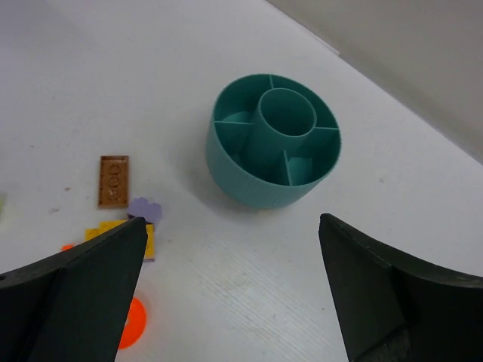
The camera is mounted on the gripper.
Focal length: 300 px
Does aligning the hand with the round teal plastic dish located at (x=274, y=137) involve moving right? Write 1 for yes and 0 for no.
1

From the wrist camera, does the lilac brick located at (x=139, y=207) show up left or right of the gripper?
Left

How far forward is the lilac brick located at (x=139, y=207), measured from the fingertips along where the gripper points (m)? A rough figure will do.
Around 0.10 meters

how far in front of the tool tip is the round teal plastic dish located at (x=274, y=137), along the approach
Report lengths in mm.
Around 145 millimeters

